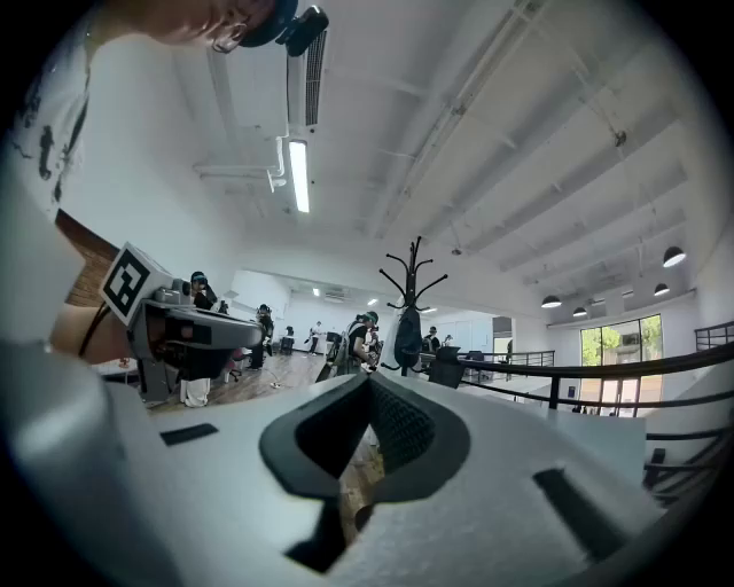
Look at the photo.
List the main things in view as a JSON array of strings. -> ["people", "coat rack", "black railing", "pendant lamps", "ceiling light", "large window", "black and white square marker", "gripper"]
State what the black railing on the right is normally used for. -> Keeping people from falling over an edge.
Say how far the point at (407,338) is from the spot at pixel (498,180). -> ~3.01 metres
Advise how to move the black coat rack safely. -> Unload it, then hold its central pole upright.
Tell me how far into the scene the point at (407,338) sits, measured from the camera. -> ~0.79 metres
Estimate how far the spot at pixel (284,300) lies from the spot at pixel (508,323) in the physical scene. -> ~7.59 metres
